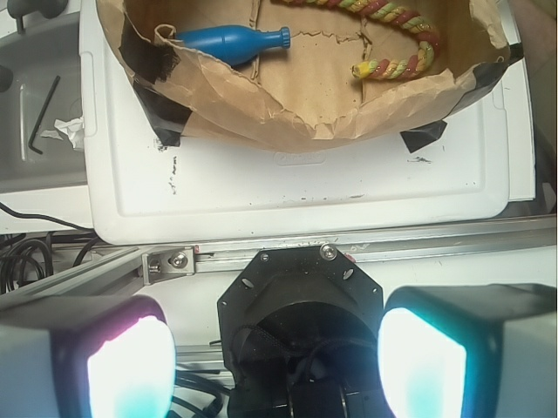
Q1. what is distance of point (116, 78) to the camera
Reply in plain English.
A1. Maybe 27.1 centimeters.

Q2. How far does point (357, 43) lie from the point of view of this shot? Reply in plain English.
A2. Its depth is about 26.3 centimeters.

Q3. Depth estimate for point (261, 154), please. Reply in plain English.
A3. 27.3 centimeters or so.

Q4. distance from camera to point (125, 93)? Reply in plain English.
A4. Roughly 27.2 centimeters from the viewpoint.

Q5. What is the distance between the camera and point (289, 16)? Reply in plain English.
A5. Maybe 26.4 centimeters.

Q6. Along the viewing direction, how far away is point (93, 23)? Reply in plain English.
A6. The depth is 26.6 centimeters.

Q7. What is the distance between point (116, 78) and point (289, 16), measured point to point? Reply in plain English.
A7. roughly 17.7 centimeters

